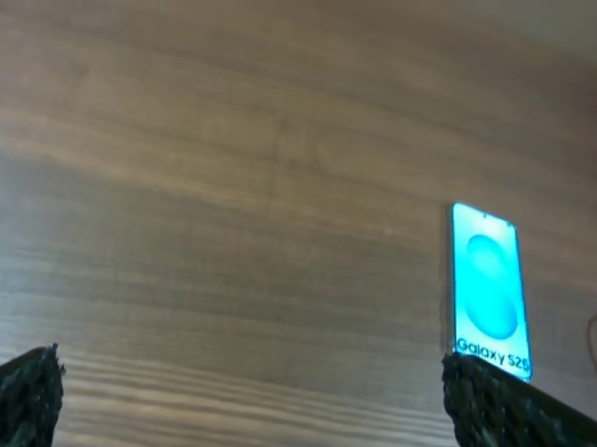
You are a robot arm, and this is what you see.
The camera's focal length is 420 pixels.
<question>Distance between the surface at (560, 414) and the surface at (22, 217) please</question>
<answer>My estimate is 28.5 centimeters.</answer>
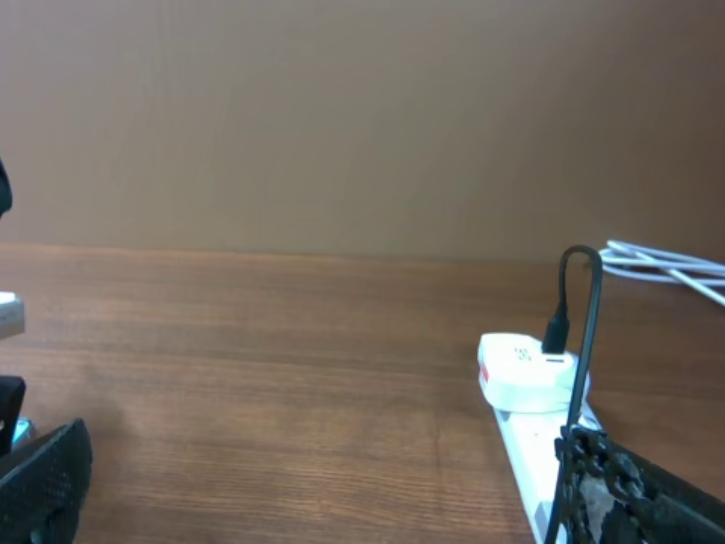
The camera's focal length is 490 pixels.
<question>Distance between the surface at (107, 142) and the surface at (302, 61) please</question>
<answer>My estimate is 26.1 centimeters.</answer>
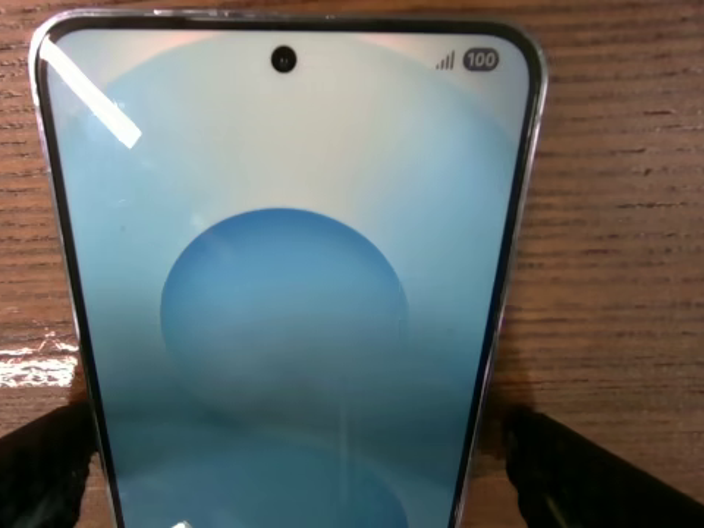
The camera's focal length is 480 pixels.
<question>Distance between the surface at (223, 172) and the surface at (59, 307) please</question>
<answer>My estimate is 4.3 centimeters.</answer>
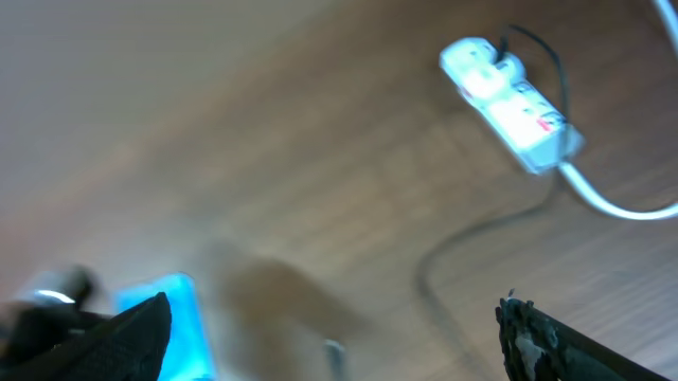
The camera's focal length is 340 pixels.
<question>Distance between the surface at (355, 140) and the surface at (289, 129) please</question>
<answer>My estimate is 10.7 centimeters.</answer>
